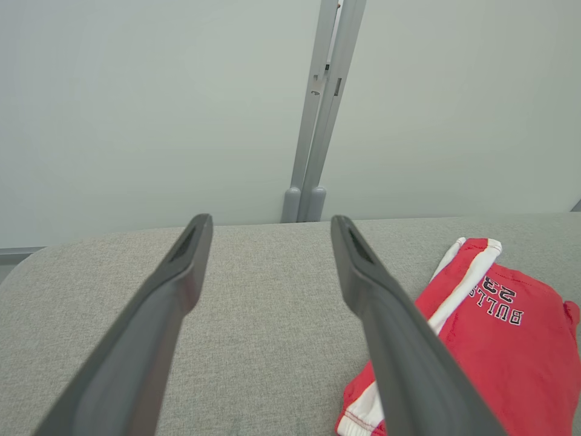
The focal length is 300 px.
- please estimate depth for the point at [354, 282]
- The camera is separated from the point at [354, 282] by 85 millimeters.
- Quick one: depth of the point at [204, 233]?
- Measured from the camera, the point at [204, 233] is 95 millimeters away.
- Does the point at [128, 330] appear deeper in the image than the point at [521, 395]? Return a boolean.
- False
